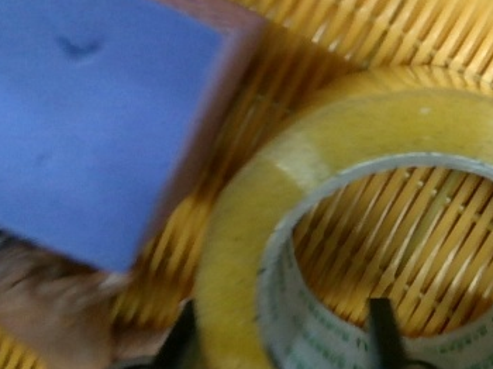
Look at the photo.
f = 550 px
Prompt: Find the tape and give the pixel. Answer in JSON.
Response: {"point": [431, 265]}

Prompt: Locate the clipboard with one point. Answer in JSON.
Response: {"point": null}

